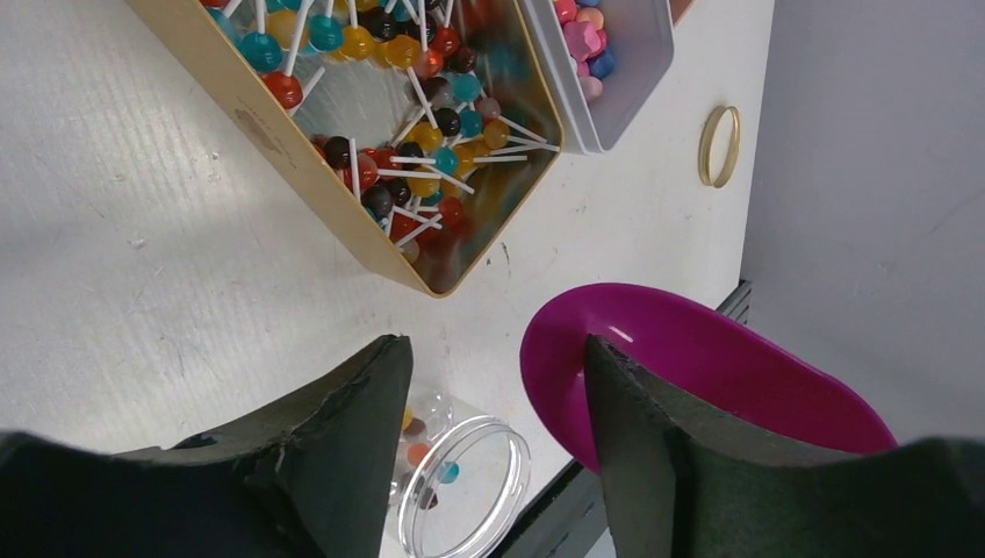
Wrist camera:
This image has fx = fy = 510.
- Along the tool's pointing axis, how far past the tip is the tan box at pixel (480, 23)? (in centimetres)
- 17.1 cm from the fingertips.
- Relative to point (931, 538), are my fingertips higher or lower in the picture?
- The fingertips are higher in the picture.
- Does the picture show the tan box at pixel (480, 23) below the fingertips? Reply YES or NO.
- NO.
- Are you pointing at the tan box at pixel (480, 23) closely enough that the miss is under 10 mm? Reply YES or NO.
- NO.
